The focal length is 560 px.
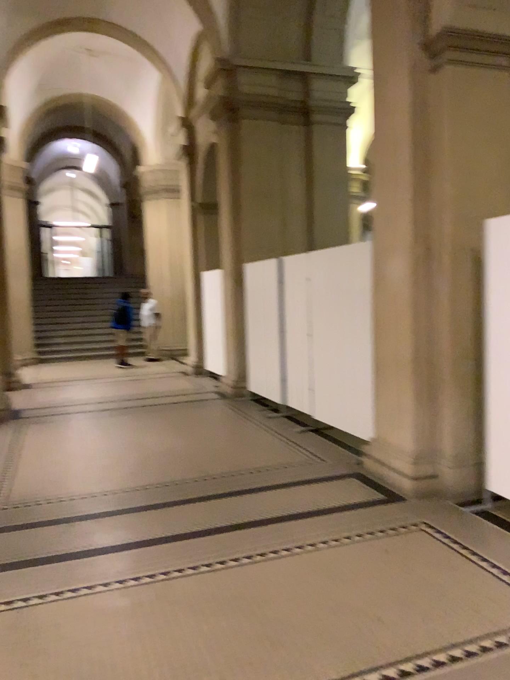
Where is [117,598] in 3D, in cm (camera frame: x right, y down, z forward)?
(-70, 130, 283)

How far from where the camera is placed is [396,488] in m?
4.17

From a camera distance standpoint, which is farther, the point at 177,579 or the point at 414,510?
the point at 414,510

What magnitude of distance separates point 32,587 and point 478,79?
13.8ft

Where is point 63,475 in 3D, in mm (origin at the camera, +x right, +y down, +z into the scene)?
(-1632, 1167, 4793)

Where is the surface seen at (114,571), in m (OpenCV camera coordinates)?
(-0.78, 1.28, 3.11)

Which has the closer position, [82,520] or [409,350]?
[82,520]

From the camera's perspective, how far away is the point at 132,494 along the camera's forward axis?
4316 millimetres

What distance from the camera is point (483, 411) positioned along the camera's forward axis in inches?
158

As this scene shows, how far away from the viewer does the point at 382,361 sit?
4430mm

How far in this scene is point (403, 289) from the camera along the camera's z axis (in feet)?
13.8

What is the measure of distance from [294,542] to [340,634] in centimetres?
95

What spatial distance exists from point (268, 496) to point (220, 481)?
52 centimetres

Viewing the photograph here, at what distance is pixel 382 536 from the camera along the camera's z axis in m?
3.46

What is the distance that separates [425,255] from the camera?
13.4 ft

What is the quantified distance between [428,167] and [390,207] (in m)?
0.38

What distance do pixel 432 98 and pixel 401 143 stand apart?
1.17 feet

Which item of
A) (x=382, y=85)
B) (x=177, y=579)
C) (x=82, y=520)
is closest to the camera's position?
(x=177, y=579)

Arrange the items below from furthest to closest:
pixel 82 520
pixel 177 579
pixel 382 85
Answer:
pixel 382 85 > pixel 82 520 > pixel 177 579

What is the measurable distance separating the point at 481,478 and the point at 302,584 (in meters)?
1.81

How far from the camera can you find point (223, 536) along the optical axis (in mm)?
3525

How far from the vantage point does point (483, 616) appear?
8.46 feet
